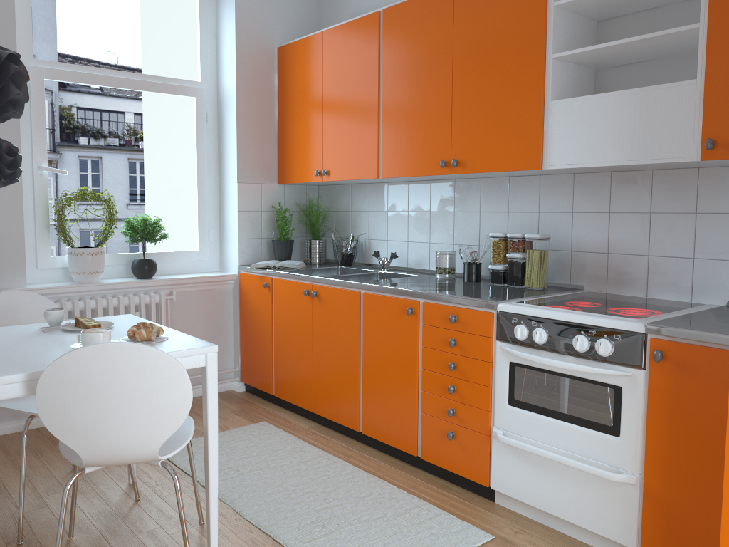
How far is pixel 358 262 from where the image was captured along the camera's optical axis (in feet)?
14.1

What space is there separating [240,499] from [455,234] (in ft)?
6.03

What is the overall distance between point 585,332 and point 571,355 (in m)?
0.10

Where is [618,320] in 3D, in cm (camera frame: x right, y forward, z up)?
(94, 218, -19)

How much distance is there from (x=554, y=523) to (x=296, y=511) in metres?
1.02

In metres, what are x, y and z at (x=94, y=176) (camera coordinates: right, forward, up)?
(-1.54, 3.86, 0.55)

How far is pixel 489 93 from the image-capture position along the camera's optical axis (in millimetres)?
2931

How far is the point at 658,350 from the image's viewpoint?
2.05m

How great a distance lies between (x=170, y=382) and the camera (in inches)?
73.0

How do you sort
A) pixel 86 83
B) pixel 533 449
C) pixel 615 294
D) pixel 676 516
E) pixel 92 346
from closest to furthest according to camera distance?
1. pixel 92 346
2. pixel 676 516
3. pixel 533 449
4. pixel 615 294
5. pixel 86 83

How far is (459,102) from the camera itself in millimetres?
3073

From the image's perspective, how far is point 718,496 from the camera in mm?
1952

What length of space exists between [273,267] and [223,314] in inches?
22.3

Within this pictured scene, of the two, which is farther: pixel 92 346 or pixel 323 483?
pixel 323 483

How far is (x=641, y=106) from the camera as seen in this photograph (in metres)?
2.40

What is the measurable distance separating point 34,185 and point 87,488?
5.91ft

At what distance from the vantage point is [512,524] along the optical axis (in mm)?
2493

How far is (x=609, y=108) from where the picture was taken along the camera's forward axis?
8.18 ft

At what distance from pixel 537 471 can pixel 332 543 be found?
837mm

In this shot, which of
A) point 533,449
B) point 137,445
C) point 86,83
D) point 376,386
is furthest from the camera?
point 86,83

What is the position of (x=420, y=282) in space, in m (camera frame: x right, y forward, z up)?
(0.39, 3.26, -0.08)

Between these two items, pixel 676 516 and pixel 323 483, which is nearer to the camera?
pixel 676 516

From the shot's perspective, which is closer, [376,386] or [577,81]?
[577,81]
